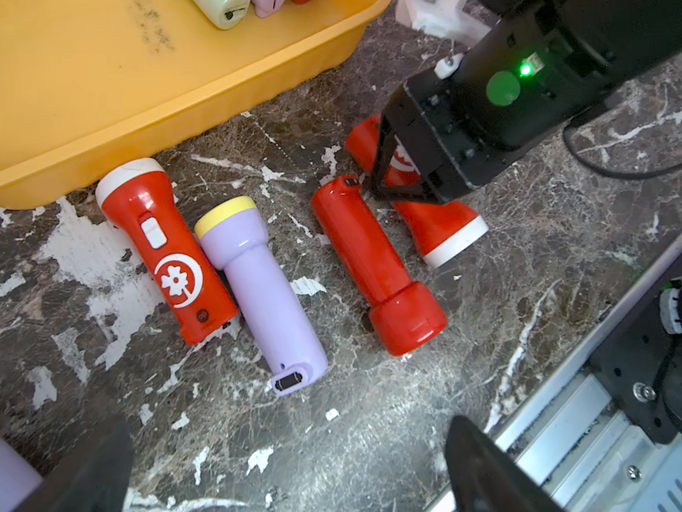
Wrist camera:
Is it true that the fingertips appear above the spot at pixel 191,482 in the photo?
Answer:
yep
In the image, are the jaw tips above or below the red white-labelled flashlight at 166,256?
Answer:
below
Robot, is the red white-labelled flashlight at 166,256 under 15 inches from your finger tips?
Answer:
yep
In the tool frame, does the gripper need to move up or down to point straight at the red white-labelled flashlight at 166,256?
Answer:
down
